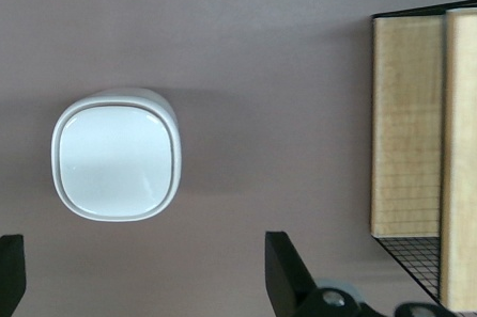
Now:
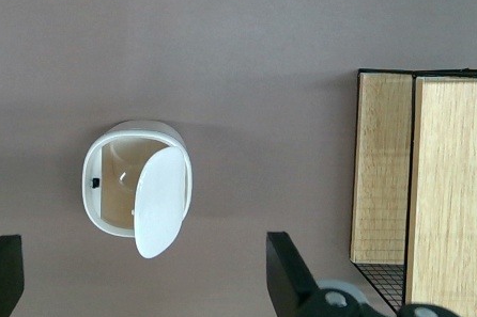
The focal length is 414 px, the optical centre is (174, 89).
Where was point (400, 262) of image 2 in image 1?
[430, 234]
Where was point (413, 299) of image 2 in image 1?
[451, 279]
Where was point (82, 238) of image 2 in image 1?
[67, 225]
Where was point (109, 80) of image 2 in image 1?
[84, 45]
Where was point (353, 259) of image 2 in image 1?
[375, 234]
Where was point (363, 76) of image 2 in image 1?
[378, 22]
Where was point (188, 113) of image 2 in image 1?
[177, 78]
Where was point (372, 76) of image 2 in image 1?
[390, 21]
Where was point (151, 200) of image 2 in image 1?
[133, 177]
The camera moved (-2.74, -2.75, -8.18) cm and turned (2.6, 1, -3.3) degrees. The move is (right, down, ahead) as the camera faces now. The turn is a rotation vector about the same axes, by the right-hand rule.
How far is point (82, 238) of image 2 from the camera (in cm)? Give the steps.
In image 1: (67, 225)
Lens distortion: small
Corrected for the turn = (67, 225) rotated by (-2.6, -1, 3.3) degrees = (49, 240)
Shift in x = 49 - 82 = -33 px
Pixels from centre = 49 - 174 = -125 px
Depth = (focal length * move right - pixels from centre * move ahead) / shift = (414 * (-2.74) - (-125) * (-8.18)) / (-33) = (-1134.36 - 1022.5) / (-33) = -2156.86 / (-33) = 65.4 cm
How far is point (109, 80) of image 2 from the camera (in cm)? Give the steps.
In image 1: (84, 45)
Lens distortion: small
Corrected for the turn = (84, 45) rotated by (-2.6, -1, 3.3) degrees = (79, 58)
Shift in x = 79 - 109 = -30 px
Pixels from centre = 79 - 174 = -95 px
Depth = (focal length * move right - pixels from centre * move ahead) / shift = (414 * (-2.74) - (-95) * (-8.18)) / (-30) = (-1134.36 - 777.1) / (-30) = -1911.46 / (-30) = 63.7 cm
